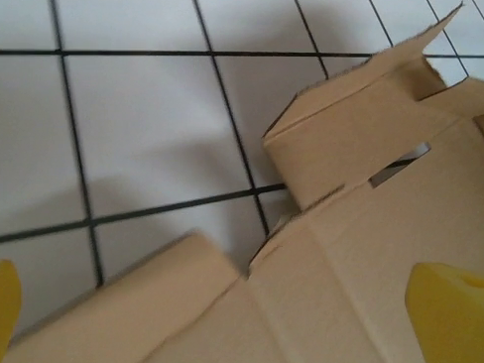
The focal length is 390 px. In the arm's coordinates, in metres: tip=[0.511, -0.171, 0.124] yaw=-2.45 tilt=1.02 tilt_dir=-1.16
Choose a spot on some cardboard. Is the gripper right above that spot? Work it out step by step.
Cardboard: pixel (318, 306)
Spot straight below the gripper: (117, 312)
Gap right in the picture: about 0.116 m
Gap up in the picture: about 0.008 m
Picture right, in the arm's axes = (cos(yaw), sin(yaw)) = (cos(-2.45), sin(-2.45)) = (-0.770, -0.638)
Picture up, in the arm's axes = (-sin(yaw), cos(yaw)) = (0.638, -0.770)
Move = gap right * picture right + gap up * picture up = 0.116 * (-0.770, -0.638) + 0.008 * (0.638, -0.770) = (-0.084, -0.080) m
Goal = tip + move = (0.511, -0.171) + (-0.084, -0.080) = (0.427, -0.251) m
Distance to move = sqrt((-0.084)^2 + (-0.080)^2) = 0.116 m
Lined up (within 0.02 m)? 0.116 >= 0.02, so no
